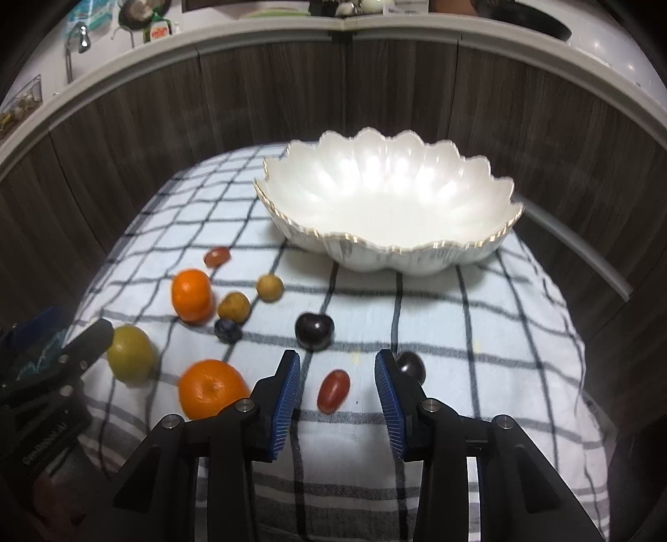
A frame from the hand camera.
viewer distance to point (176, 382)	16.0 cm
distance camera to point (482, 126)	42.1 cm
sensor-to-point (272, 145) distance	47.8 cm
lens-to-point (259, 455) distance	6.3 cm
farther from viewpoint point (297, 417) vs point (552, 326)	Point (552, 326)
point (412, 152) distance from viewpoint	32.8 cm
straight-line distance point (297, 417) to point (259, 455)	9.3 cm
